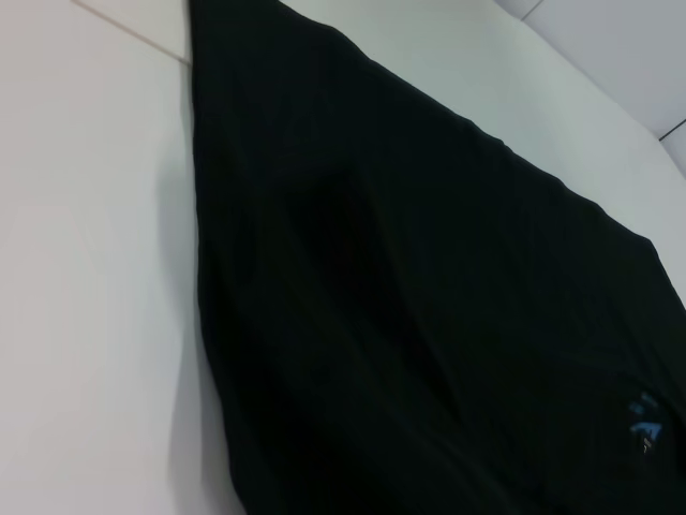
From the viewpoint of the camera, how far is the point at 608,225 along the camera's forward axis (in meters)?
0.602

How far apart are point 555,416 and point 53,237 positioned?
10.25 inches

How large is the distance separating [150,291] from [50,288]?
3.3 centimetres

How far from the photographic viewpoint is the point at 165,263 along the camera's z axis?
9.02 inches

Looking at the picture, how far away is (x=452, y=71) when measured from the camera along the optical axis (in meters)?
0.590

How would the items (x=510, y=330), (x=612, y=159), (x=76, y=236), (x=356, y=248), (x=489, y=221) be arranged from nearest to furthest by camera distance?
(x=76, y=236), (x=356, y=248), (x=510, y=330), (x=489, y=221), (x=612, y=159)

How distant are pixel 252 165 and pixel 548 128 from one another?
0.501 meters

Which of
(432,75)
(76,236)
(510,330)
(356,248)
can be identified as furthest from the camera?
(432,75)

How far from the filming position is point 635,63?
1.037 metres

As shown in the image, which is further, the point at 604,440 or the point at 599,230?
the point at 599,230

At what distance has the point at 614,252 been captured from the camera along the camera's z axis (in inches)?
22.51

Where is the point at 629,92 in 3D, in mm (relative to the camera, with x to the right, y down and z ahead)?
(481, -276, 1077)

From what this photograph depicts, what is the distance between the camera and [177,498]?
0.181 metres

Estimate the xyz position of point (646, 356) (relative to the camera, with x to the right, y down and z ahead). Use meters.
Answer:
(0.224, 0.068, 0.474)

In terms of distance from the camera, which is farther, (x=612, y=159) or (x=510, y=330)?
(x=612, y=159)

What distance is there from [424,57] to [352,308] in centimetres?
35.1

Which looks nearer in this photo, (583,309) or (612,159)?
(583,309)

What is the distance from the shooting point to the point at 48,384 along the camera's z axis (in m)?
0.177

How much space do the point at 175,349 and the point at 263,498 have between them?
54mm

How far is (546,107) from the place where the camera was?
74.4 centimetres

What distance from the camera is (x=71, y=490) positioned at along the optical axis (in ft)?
0.539

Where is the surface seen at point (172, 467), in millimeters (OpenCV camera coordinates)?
(-46, 58, 185)

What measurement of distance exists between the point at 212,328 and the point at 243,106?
0.134 metres
